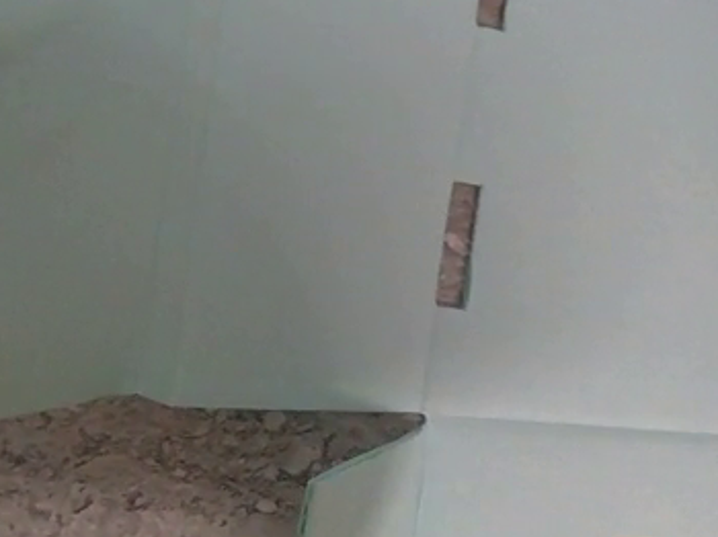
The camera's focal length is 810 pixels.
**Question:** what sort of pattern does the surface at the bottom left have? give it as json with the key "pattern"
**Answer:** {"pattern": "mottled and speckled, like stone"}

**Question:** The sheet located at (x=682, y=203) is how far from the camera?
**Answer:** From the viewpoint of this photo, the sheet located at (x=682, y=203) is 14.0 cm away.

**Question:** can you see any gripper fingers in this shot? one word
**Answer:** no

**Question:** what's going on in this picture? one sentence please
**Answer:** a pale greenish sheet with fold lines and cut-out slots is lying flat on a brownish surface.

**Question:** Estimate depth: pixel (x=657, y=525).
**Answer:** The camera's distance to pixel (x=657, y=525) comes out to 14.3 cm.

